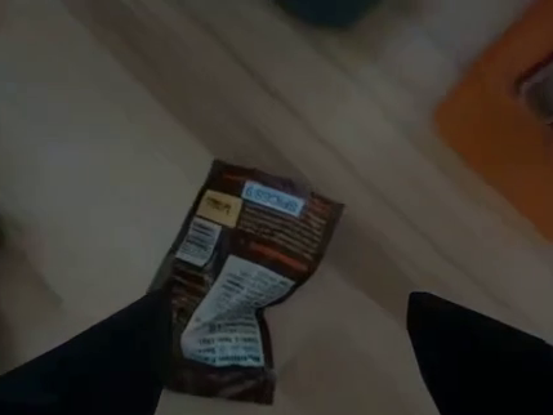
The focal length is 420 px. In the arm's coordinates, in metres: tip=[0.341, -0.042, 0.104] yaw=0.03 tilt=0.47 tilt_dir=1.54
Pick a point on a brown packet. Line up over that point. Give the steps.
Brown packet: pixel (233, 284)
Going straight down, the gripper lands at: (272, 294)
Gap right in the picture ≈ -0.019 m
Gap up in the picture ≈ 0.005 m
Picture right, in the arm's axes = (cos(yaw), sin(yaw)) = (cos(0.03), sin(0.03)) = (1.000, 0.030)
Picture up, in the arm's axes = (-sin(yaw), cos(yaw)) = (-0.030, 1.000)
Move = gap right × picture right + gap up × picture up = -0.019 × (1.000, 0.030) + 0.005 × (-0.030, 1.000) = (-0.019, 0.004) m
New position = tip + move = (0.341, -0.042) + (-0.019, 0.004) = (0.322, -0.038) m
Distance to move = √((-0.019)² + 0.004²) = 0.019 m
Lined up before the move (within 0.02 m)? 0.019 < 0.02, so yes
